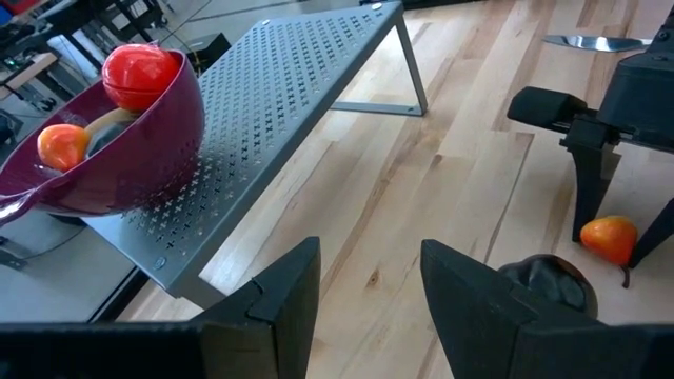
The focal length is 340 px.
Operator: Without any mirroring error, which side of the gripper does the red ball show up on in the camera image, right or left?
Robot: left
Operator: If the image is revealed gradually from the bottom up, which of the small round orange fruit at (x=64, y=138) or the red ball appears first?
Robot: the small round orange fruit
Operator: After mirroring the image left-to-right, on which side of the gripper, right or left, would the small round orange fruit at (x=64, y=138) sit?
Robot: right
